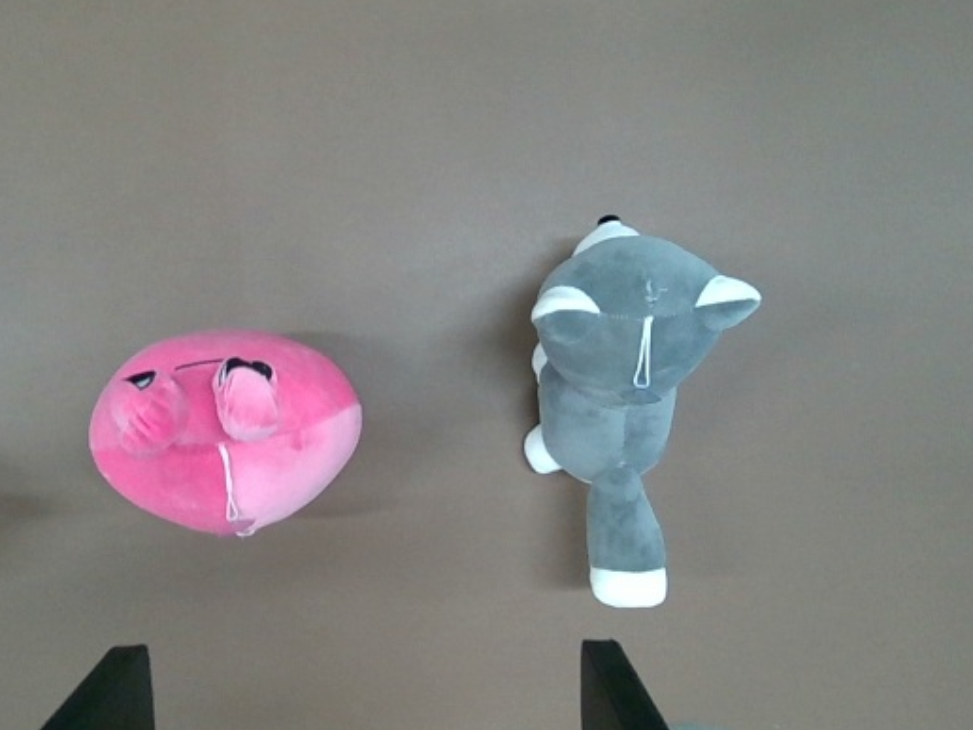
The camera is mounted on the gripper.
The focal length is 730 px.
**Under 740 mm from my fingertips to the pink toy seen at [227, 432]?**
Yes.

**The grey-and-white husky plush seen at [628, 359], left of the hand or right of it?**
Confirmed: right.

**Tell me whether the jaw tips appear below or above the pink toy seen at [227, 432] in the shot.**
In the shot, the jaw tips are below the pink toy seen at [227, 432].

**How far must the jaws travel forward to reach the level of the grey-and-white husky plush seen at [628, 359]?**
Roughly 0.299 m.

